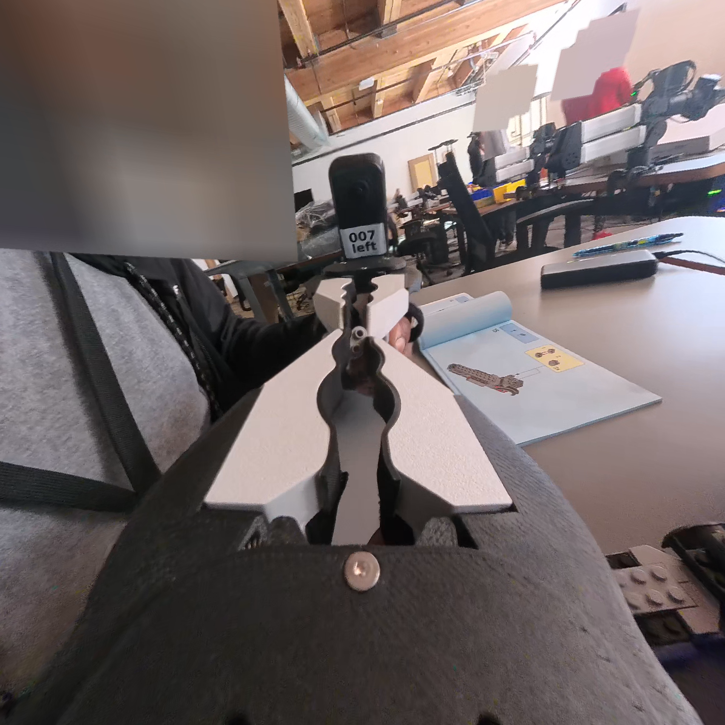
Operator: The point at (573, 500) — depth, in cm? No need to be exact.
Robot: That's 18 cm.
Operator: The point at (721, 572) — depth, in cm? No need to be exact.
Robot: That's 12 cm.
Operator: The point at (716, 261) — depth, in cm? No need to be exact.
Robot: That's 38 cm.
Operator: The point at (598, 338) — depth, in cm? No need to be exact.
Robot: That's 31 cm.
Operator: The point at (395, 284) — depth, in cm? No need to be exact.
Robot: That's 21 cm.
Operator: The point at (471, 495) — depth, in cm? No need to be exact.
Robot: That's 7 cm.
